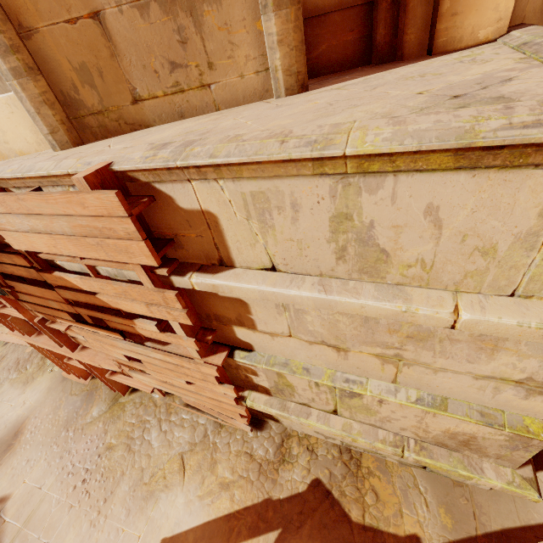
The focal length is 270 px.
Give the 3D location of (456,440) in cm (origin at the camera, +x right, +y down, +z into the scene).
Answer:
(178, 163, 261)

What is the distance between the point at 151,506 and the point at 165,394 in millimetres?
1682

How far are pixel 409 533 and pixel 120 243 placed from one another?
4.24m

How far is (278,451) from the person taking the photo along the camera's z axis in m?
4.00

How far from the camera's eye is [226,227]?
6.34 feet

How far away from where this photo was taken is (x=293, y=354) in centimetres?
279

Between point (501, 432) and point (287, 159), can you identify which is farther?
point (501, 432)

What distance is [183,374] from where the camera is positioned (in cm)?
357

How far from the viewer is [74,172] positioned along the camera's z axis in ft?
6.64

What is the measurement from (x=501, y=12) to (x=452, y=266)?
3.19 meters

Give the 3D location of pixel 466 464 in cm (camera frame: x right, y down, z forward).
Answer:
(192, 191, 268)

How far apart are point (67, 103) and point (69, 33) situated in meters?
0.59

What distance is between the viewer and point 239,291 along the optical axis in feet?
6.86

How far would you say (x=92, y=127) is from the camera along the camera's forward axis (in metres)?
2.92

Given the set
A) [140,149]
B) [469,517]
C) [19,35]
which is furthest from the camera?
[469,517]

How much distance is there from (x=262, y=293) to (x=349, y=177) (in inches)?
39.3

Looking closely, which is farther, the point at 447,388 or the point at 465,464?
the point at 465,464

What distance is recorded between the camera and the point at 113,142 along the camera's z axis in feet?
8.89

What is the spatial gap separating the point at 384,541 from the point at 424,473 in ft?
2.89

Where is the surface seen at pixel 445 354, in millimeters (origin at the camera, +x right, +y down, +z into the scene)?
(1270, 606, 1987)

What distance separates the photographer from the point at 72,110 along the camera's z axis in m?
2.81

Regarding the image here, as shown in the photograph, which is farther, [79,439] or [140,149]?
[79,439]

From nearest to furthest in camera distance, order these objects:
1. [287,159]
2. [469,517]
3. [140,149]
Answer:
[287,159] → [140,149] → [469,517]
